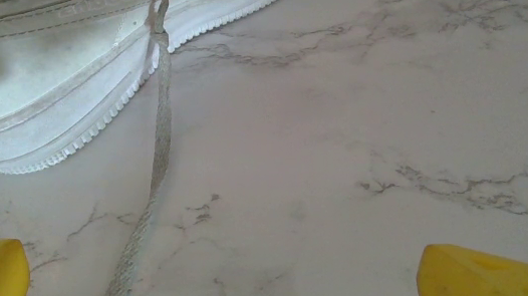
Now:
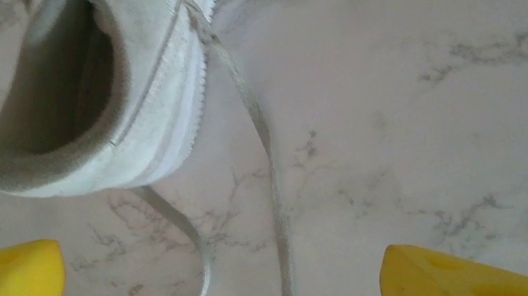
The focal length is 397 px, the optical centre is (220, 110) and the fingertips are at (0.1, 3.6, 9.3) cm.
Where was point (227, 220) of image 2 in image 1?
[47, 262]
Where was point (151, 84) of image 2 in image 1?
[74, 2]
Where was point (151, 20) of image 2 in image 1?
out of view
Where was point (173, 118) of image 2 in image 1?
[70, 87]
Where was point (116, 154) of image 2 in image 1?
out of view
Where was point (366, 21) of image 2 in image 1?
[319, 113]
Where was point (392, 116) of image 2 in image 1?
[315, 212]
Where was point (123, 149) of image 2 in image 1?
out of view
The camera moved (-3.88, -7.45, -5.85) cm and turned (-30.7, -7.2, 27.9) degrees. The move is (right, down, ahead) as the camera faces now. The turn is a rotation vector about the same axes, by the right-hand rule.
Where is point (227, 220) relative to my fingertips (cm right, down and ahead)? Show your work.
Same point in image 1: (47, 262)
Lens distortion: small
With the camera's turn undone = (47, 262) rotated by (30.7, 7.2, -27.9) degrees = (146, 92)
Parallax in y = 92 - 220 = -128 px
Pixels from centre = 92 - 110 = -18 px
Depth = (focal length * move down - pixels from centre * move ahead) / parallax = (397 * (-7.45) - (-18) * (-5.85)) / (-128) = (-2957.65 - 105.3) / (-128) = -3062.95 / (-128) = 23.9 cm
Right of the camera = (x - centre x) * depth / focal length = (227 - 220) * 23.9 / 397 = 0.4 cm
Down from the camera = (y - centre y) * depth / focal length = (220 - 110) * 23.9 / 397 = 6.6 cm
Offset = (right, down, depth) - fingertips = (0.4, 6.6, 23.9) - (0.1, 3.6, 9.3) = (0.3, 3.0, 14.6) cm
Between the fingers? no
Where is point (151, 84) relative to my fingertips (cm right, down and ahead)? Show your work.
Same point in image 1: (74, 2)
Lens distortion: small
With the camera's turn undone = (74, 2) rotated by (30.7, 7.2, -27.9) degrees = (-5, -167)
Parallax in y = -167 - 84 = -251 px
Pixels from centre = -167 - 110 = -277 px
Depth = (focal length * move down - pixels from centre * move ahead) / parallax = (397 * (-7.45) - (-277) * (-5.85)) / (-251) = (-2957.65 - 1620.45) / (-251) = -4578.1 / (-251) = 18.2 cm
Right of the camera = (x - centre x) * depth / focal length = (151 - 220) * 18.2 / 397 = -3.2 cm
Down from the camera = (y - centre y) * depth / focal length = (84 - 110) * 18.2 / 397 = -1.2 cm
Offset = (right, down, depth) - fingertips = (-3.2, -1.2, 18.2) - (0.1, 3.6, 9.3) = (-3.3, -4.8, 8.9) cm
Between the fingers? no
